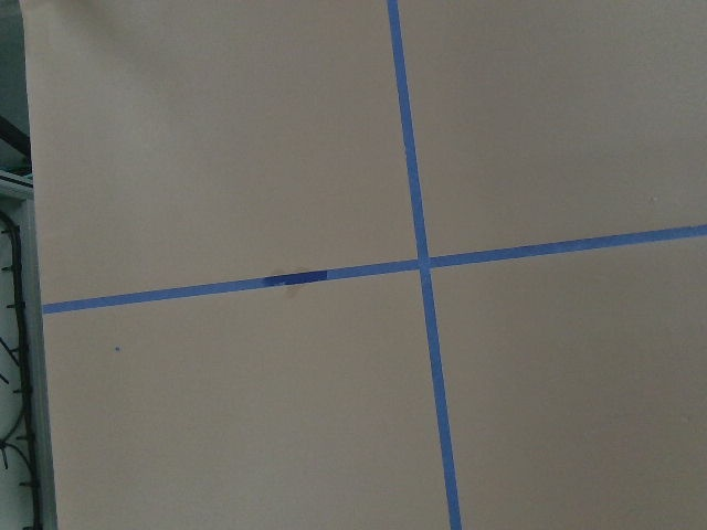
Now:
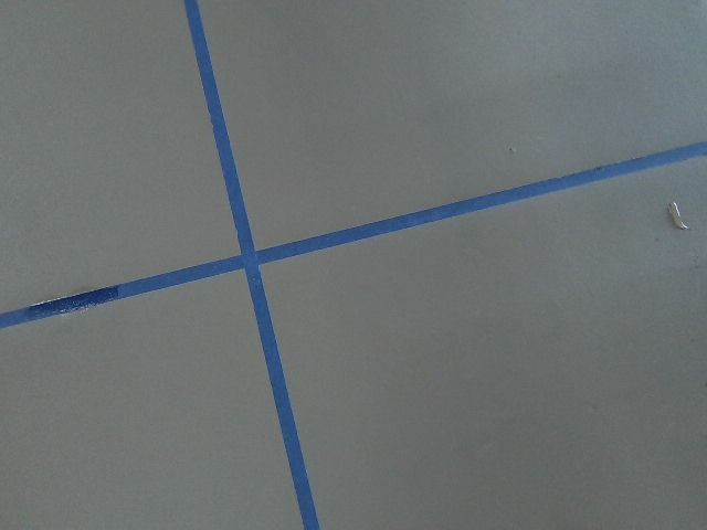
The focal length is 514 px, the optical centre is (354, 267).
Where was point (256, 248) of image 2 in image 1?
[430, 255]
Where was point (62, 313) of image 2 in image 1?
[287, 284]
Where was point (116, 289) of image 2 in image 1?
[325, 273]
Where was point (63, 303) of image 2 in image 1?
[289, 277]
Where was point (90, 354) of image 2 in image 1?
[303, 317]
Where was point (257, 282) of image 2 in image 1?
[428, 282]
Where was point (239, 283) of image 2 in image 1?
[414, 281]
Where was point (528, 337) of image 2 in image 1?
[641, 355]
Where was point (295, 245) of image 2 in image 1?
[460, 257]
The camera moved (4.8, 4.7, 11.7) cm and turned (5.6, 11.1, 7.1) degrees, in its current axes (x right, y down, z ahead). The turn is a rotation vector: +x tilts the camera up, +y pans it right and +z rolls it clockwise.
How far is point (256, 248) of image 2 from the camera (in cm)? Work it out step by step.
Same point in image 1: (430, 255)
Lens distortion: small
With the camera's turn undone = (430, 255) rotated by (-5.6, -11.1, -7.1) degrees = (331, 302)
Parallax in x = 331 − 256 = 75 px
Pixels from centre = 331 − 354 = -23 px
Depth = (focal length × move right − pixels from centre × move ahead) / parallax = (514 × 4.8 − (-23) × 11.7) / 75 = (2467.2 − (-269.1)) / 75 = 2736.3 / 75 = 36.5 cm
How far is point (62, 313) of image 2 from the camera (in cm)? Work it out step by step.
Same point in image 1: (287, 284)
Lens distortion: small
With the camera's turn undone = (287, 284) rotated by (-5.6, -11.1, -7.1) degrees = (187, 352)
Parallax in x = 187 − 62 = 125 px
Pixels from centre = 187 − 354 = -167 px
Depth = (focal length × move right − pixels from centre × move ahead) / parallax = (514 × 4.8 − (-167) × 11.7) / 125 = (2467.2 − (-1953.9)) / 125 = 4421.1 / 125 = 35.4 cm
